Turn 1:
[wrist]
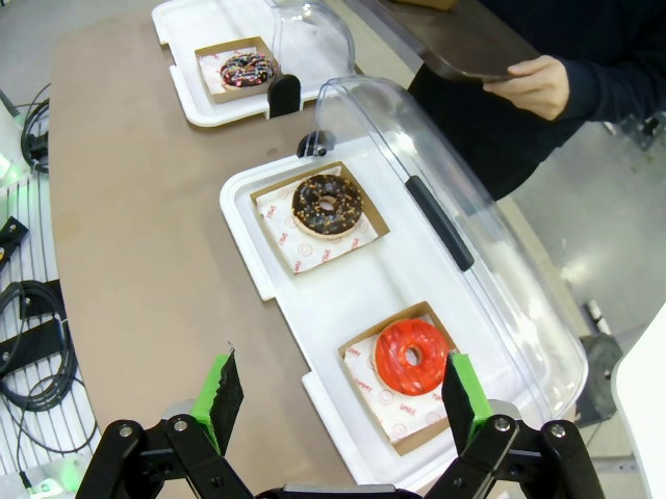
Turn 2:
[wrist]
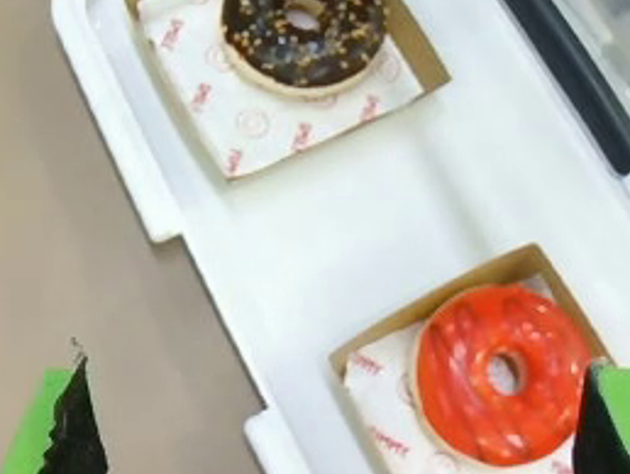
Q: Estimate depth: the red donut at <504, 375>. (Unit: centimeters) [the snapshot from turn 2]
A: Approximately 44.2 cm
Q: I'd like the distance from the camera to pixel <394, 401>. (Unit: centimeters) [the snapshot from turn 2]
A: Approximately 44.0 cm
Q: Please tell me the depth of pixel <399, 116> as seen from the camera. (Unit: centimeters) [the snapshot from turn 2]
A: Approximately 50.1 cm
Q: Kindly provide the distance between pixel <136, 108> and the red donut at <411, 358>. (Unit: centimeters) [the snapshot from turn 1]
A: Approximately 58.5 cm
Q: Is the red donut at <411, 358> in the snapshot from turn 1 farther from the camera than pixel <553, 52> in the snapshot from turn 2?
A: Yes
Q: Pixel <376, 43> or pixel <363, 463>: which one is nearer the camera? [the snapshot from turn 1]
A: Pixel <363, 463>
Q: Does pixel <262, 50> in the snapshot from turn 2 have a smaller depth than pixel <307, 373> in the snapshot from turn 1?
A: No
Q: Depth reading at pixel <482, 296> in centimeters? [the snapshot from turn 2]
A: Approximately 43.9 cm
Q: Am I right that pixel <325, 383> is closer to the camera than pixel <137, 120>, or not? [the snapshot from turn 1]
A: Yes
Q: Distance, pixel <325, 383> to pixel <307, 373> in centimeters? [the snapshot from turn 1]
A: Approximately 2.9 cm
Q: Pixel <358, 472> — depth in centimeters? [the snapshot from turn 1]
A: Approximately 37.0 cm
